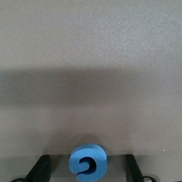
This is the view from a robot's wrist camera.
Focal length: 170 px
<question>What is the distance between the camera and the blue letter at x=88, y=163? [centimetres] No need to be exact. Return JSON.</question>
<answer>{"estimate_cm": 14}</answer>
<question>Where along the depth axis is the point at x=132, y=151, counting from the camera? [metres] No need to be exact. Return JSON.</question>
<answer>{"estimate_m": 0.14}</answer>
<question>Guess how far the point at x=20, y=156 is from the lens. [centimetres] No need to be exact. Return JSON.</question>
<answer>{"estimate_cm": 15}</answer>
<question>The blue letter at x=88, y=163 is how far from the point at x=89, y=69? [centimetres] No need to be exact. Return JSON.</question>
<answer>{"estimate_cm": 8}</answer>
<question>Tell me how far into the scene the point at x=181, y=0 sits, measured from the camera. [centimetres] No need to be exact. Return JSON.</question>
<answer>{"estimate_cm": 12}</answer>
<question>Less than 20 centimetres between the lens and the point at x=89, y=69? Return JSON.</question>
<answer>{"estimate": true}</answer>
